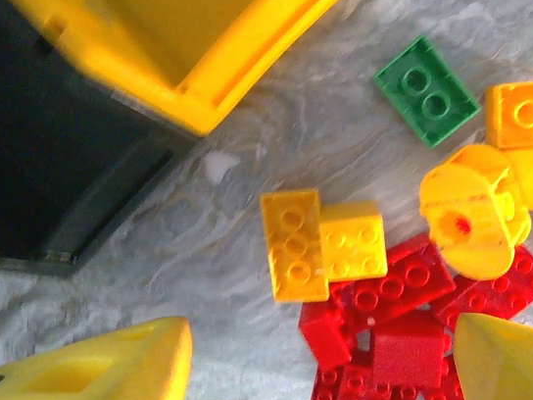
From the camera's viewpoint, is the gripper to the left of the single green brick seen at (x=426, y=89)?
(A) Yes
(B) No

A

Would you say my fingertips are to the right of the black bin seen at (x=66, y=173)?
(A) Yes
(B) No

A

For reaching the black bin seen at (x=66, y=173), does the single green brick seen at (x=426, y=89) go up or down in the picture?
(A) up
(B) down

B

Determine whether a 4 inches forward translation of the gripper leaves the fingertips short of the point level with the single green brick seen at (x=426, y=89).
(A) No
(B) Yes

B

